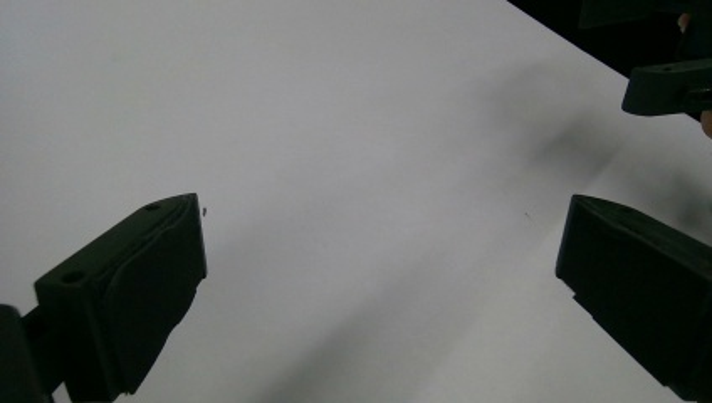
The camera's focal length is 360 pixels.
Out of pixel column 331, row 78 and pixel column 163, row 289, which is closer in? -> pixel column 163, row 289
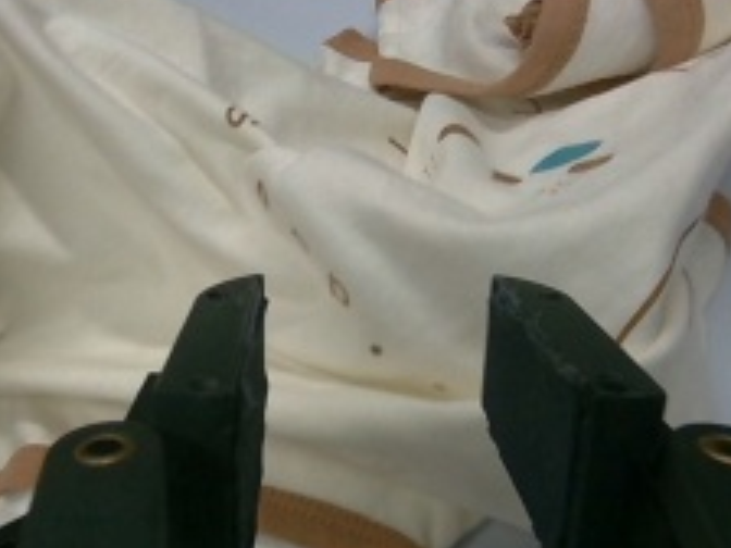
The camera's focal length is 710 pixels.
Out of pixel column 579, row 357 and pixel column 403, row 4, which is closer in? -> pixel column 579, row 357
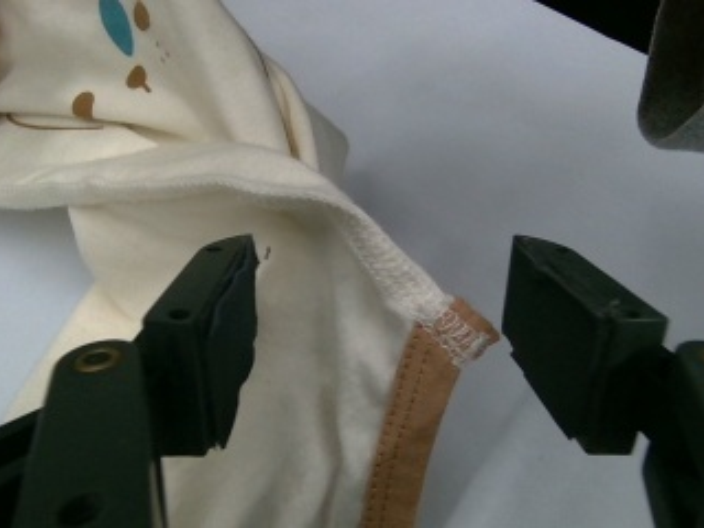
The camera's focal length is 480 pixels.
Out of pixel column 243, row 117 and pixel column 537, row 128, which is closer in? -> pixel column 243, row 117
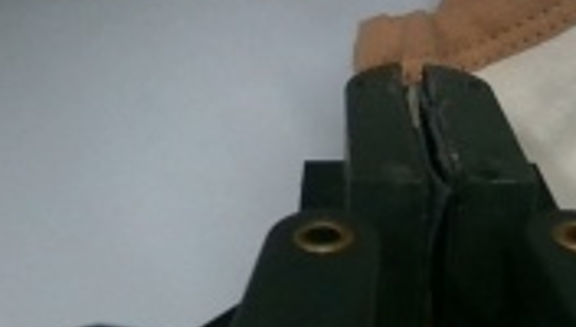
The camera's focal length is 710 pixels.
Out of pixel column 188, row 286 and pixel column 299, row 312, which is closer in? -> pixel column 299, row 312
